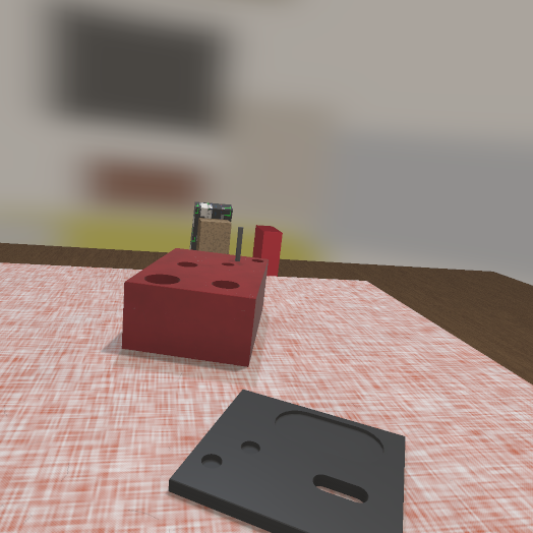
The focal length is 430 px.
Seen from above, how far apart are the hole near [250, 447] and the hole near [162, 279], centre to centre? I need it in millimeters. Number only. 208
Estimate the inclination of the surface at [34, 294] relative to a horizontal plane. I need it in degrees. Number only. 0
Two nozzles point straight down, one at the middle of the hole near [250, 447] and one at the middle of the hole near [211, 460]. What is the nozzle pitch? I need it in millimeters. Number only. 32
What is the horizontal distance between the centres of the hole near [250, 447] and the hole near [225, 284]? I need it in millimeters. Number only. 187
